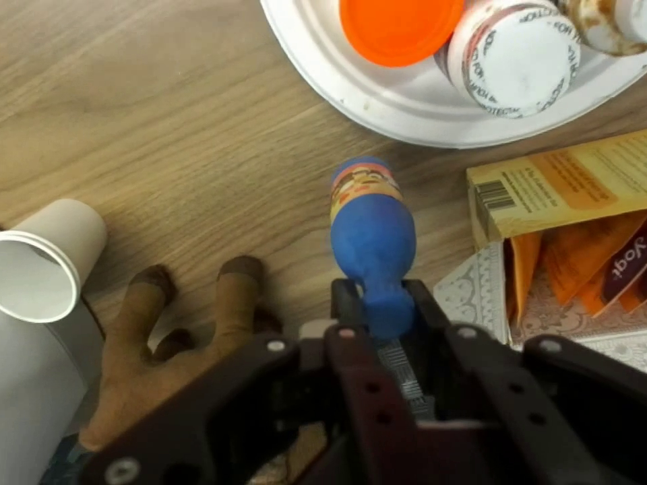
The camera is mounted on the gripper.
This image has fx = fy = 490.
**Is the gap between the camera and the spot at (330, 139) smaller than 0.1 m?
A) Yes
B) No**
B

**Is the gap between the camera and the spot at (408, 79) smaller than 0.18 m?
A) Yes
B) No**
B

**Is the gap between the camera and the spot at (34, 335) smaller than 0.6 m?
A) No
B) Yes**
B

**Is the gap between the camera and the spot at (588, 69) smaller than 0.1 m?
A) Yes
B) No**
B

